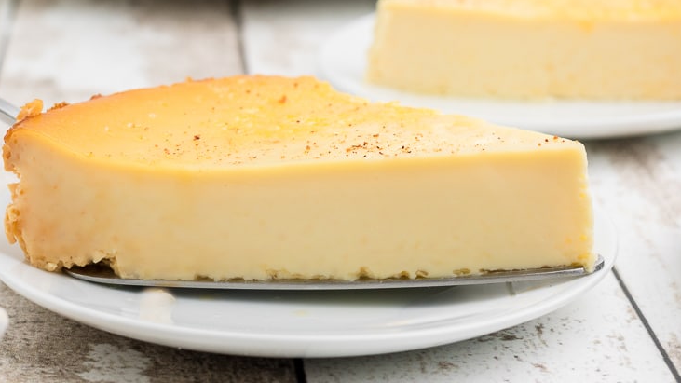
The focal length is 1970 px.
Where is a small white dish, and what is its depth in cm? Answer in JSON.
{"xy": [285, 308], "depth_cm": 52.3}
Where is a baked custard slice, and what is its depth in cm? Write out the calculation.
Position in the image: (290, 187)
Edge pixels: (8, 170), (590, 201)
Span in the image = sqrt((590 - 8)^2 + (201 - 170)^2) = 583 px
Physical span ≈ 15.7 cm
Depth = focal length * physical span / span in the image = 1970 * 15.7 / 583 = 53.1 cm
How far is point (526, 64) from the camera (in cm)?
71.1
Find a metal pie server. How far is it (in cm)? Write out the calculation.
Position in the image: (394, 282)
Edge pixels: (67, 274), (604, 265)
Span in the image = sqrt((604 - 67)^2 + (274 - 265)^2) = 537 px
Physical span ≈ 14.5 cm
Depth = focal length * physical span / span in the image = 1970 * 14.5 / 537 = 53.2 cm
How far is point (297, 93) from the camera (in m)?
0.59
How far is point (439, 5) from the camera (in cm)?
71.5
